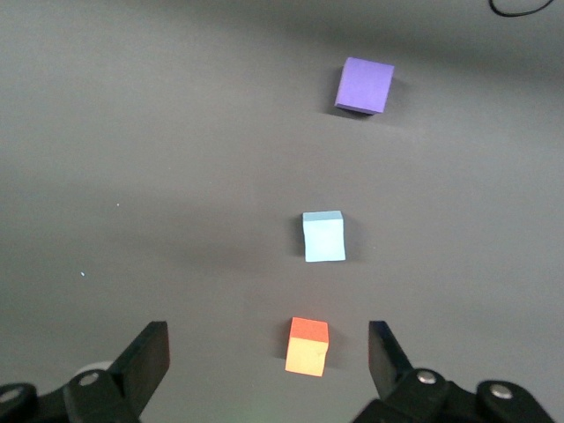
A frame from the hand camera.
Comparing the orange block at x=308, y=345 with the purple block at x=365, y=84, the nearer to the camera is the purple block.
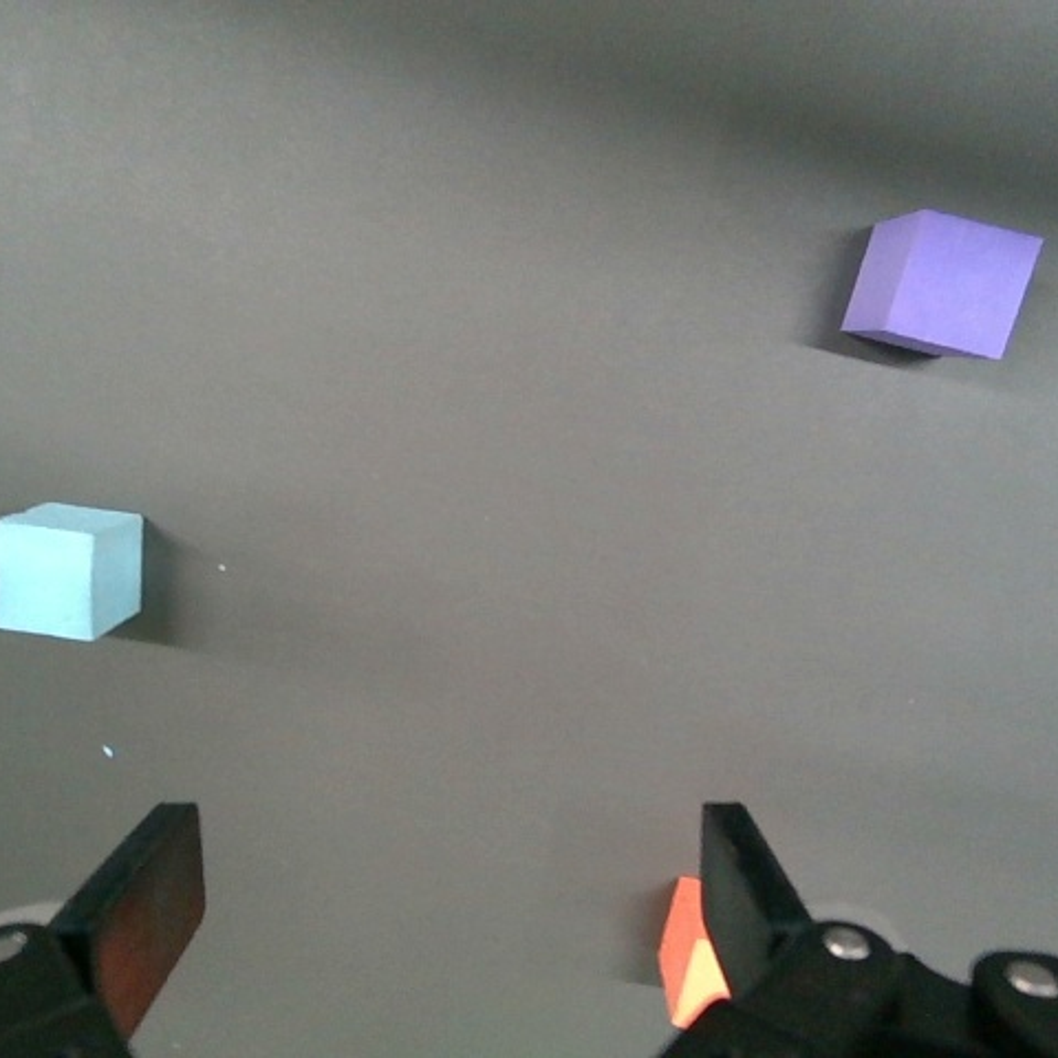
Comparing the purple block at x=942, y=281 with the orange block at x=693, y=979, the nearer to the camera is the purple block.
